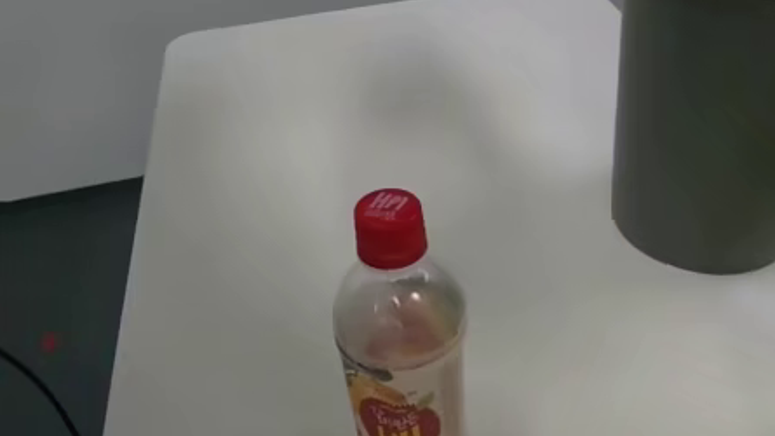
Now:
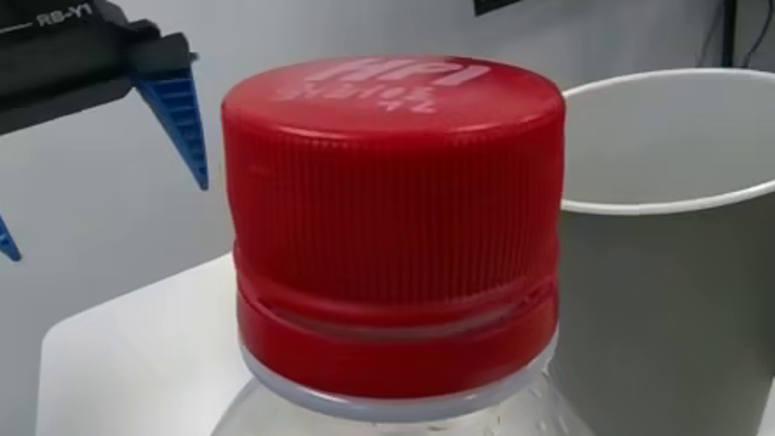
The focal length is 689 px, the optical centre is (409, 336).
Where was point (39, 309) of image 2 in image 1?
[150, 41]
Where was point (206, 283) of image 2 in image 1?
[322, 33]
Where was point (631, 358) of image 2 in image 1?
[688, 146]
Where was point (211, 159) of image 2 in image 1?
out of view
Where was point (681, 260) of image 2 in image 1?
[758, 54]
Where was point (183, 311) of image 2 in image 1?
[297, 52]
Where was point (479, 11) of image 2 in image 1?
out of view
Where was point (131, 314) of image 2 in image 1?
[249, 45]
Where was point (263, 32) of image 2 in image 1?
out of view
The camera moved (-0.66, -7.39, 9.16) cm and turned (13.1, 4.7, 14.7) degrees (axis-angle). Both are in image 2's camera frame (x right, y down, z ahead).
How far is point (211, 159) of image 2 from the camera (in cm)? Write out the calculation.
In image 1: out of view, so can't triangulate
Depth ≈ 169.5 cm
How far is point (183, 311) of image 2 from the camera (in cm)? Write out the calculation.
In image 1: (297, 52)
Lens distortion: small
Corrected for the turn = (297, 52) rotated by (-13.1, -4.7, -14.7) degrees = (200, 260)
Disparity in y = 260 − 311 = -51 px
Pixels from centre = 260 − 336 = -76 px
Depth = (focal length × move down − pixels from centre × move ahead) / disparity = (689 × (-7.39) − (-76) × 9.16) / (-51) = (-5091.71 − (-696.16)) / (-51) = -4395.55 / (-51) = 86.2 cm
